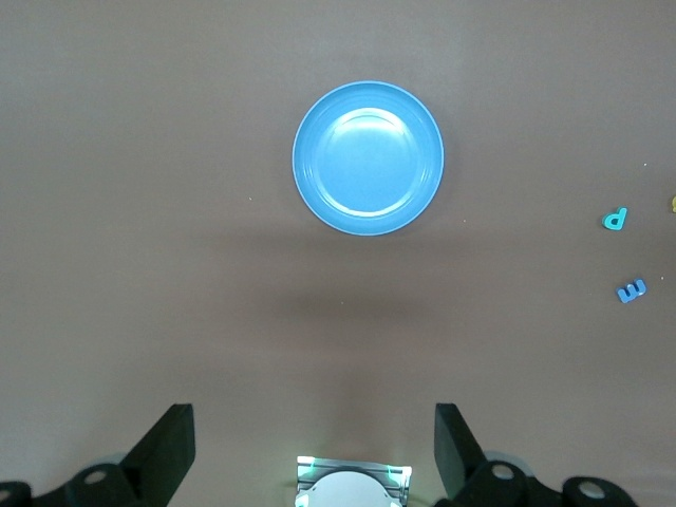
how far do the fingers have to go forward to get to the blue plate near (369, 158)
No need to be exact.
Roughly 40 centimeters

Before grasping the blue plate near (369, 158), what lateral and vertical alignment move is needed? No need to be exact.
5 centimeters right / 16 centimeters up

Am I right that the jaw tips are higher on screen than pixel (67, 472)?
Yes

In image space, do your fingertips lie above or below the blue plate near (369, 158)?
Below

